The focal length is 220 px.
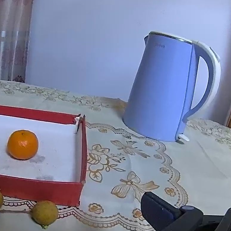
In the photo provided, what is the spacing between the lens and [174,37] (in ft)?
1.409

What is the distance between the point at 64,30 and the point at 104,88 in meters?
0.413

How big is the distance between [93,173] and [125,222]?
0.095m

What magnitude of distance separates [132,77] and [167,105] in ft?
2.297

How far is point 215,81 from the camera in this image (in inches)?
16.29

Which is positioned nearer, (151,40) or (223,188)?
(223,188)

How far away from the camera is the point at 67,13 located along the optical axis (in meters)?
1.166

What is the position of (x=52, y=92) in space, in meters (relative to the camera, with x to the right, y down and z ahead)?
(-0.182, -0.068, 0.627)

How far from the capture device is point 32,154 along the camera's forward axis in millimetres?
278

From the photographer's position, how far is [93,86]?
4.027 ft

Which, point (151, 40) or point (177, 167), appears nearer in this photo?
point (177, 167)

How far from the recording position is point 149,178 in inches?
12.57

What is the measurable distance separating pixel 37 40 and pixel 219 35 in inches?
40.38

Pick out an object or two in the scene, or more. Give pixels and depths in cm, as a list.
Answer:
- pale blue electric kettle (167, 86): 45.5 cm
- small yellowish-brown round fruit (44, 212): 18.4 cm

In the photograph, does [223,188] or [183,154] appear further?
[183,154]

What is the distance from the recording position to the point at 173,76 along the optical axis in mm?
449

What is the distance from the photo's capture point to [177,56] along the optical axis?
43.7 centimetres

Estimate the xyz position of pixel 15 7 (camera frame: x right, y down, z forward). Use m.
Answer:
(-0.570, -0.681, 1.142)
